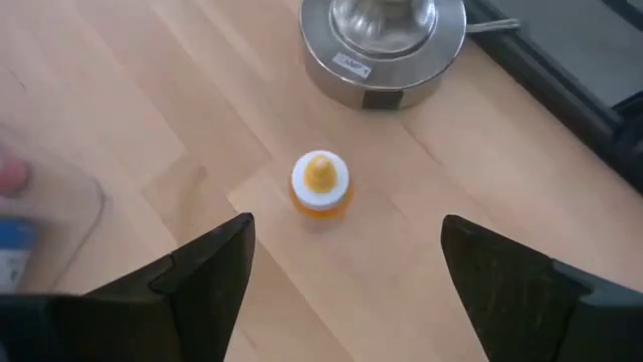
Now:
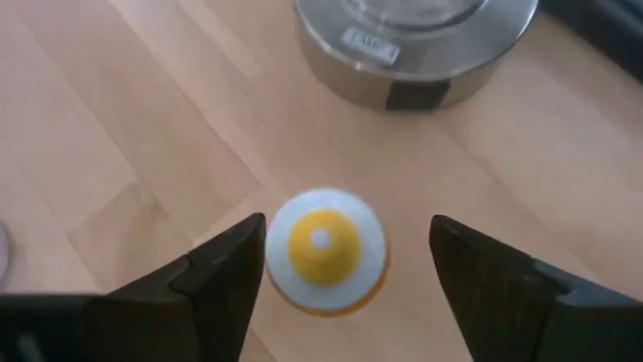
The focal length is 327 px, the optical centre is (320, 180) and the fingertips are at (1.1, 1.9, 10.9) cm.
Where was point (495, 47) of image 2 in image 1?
[436, 68]
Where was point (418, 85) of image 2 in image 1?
[383, 93]
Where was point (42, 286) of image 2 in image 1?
[126, 224]
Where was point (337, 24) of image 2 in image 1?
[329, 48]
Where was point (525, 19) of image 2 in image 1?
[457, 48]
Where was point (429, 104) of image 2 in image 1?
[391, 106]
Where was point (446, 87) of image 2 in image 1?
[401, 95]
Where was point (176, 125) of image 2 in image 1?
[212, 112]
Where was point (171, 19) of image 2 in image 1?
[204, 31]
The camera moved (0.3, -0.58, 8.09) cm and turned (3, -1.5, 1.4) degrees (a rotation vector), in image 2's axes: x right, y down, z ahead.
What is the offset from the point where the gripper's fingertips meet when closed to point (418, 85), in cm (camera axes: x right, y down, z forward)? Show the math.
In image 1: (383, 93)
Lens distortion: small
Corrected for the turn = (383, 93) rotated by (-3, 1.5, -1.4) degrees = (389, 109)
Disparity in x = 389 - 418 = -29 px
Pixels from centre = 389 - 320 = 69 px
Depth = (focal length * move right - pixels from centre * move ahead) / disparity = (327 * 0.3 - 69 * 8.09) / (-29) = (98.1 - 558.21) / (-29) = -460.11 / (-29) = 15.9 cm
Right of the camera = (x - centre x) * depth / focal length = (418 - 320) * 15.9 / 327 = 4.8 cm
Down from the camera = (y - centre y) * depth / focal length = (85 - 180) * 15.9 / 327 = -4.6 cm
From the fingertips = (right, down, depth) - fingertips = (4.8, -4.6, 15.9) - (1.1, 1.9, 10.9) = (3.7, -6.5, 5.0) cm
Between the fingers? no
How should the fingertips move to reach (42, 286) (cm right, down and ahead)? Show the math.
In image 1: (126, 224)
Lens distortion: small
Corrected for the turn = (126, 224) rotated by (-3, 1.5, -1.4) degrees = (137, 245)
Disparity in x = 137 - 42 = 95 px
Pixels from centre = 137 - 320 = -183 px
Depth = (focal length * move right - pixels from centre * move ahead) / disparity = (327 * 0.3 - (-183) * 8.09) / 95 = (98.1 - (-1480.47)) / 95 = 1578.57 / 95 = 16.6 cm
Right of the camera: about -14.3 cm
Down from the camera: about 5.5 cm
From the fingertips = (right, down, depth) - fingertips = (-14.3, 5.5, 16.6) - (1.1, 1.9, 10.9) = (-15.4, 3.6, 5.7) cm
Between the fingers? no
